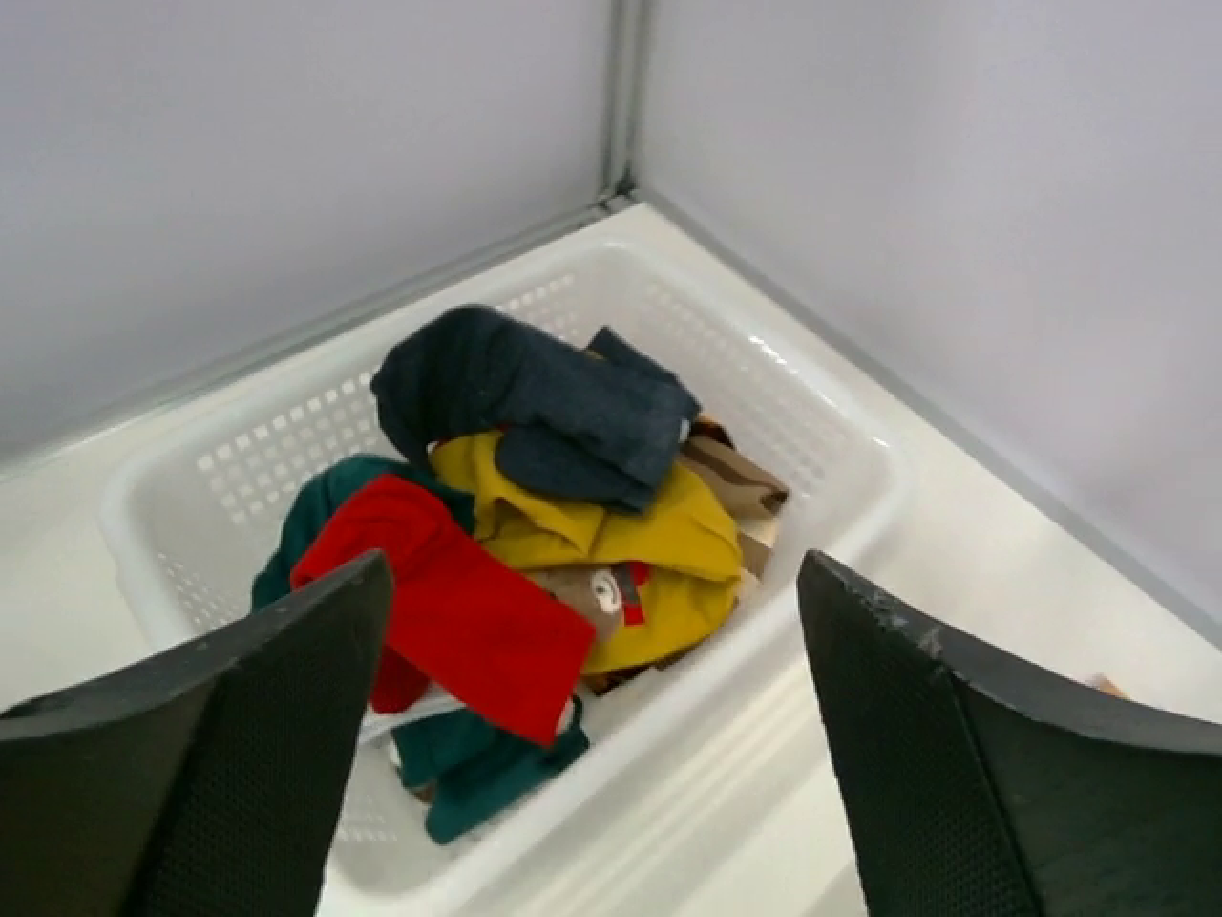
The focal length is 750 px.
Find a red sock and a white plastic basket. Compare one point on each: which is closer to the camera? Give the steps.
Red sock: at (472, 629), depth ≈ 31.6 cm
White plastic basket: at (193, 511), depth ≈ 38.6 cm
Compare the depths: 31.6 < 38.6
Closer: red sock
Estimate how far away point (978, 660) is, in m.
0.09
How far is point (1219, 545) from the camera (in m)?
0.46
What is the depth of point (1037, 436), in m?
0.53
